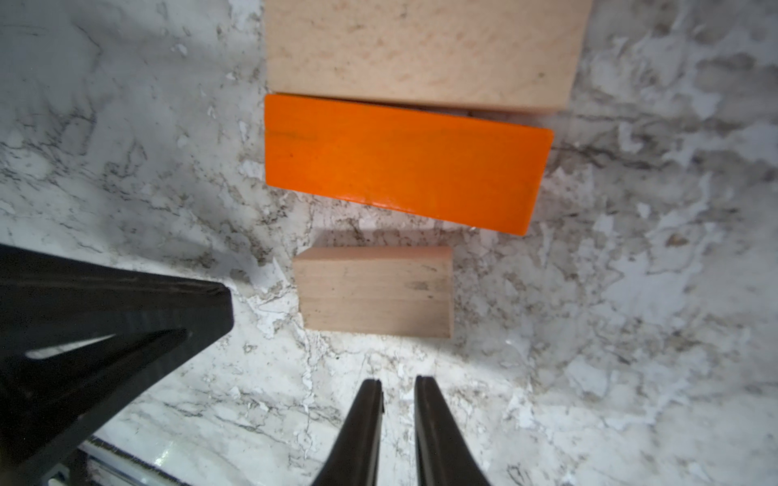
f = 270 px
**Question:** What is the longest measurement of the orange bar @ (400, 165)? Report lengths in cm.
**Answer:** My estimate is 8.8 centimetres.

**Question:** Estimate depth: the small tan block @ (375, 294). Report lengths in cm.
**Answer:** Roughly 9.7 centimetres.

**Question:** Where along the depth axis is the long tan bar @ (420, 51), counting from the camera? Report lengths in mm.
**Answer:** It's about 75 millimetres away.

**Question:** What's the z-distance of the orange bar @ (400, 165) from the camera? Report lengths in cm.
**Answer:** Maybe 8.4 centimetres.

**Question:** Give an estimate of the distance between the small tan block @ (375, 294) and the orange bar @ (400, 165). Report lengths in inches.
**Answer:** Looks like 1.7 inches.

